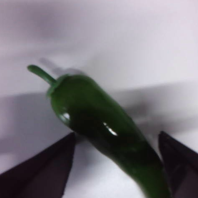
Exercise: find the lateral displacement from the fingertips to the shiny green cucumber located at [101, 125]. (in millimeters) 9mm left
In the tool frame, what's the up-or-down component of the offset to the shiny green cucumber located at [101, 125] from the tool axis (millimeters)? 15mm up
